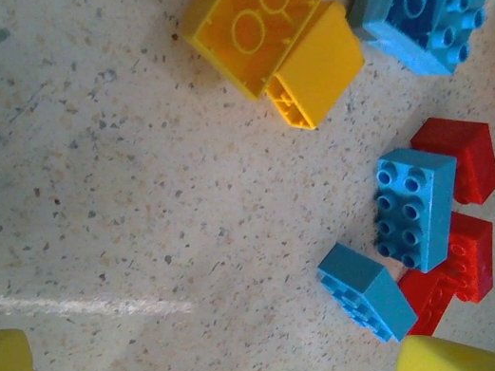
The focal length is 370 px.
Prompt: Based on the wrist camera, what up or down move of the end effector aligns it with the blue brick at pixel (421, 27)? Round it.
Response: 7 cm up

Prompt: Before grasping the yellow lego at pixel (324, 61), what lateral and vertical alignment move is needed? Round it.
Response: 4 cm to the right and 6 cm up

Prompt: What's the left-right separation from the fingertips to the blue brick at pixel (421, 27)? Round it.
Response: 9 cm to the right

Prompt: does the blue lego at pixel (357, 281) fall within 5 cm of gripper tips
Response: no

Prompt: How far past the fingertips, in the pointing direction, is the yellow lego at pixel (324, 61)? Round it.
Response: 9 cm

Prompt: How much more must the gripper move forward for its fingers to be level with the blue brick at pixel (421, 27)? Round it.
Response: 11 cm

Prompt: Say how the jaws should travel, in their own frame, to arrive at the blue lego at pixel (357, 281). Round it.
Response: 7 cm to the right, 4 cm down and 9 cm forward

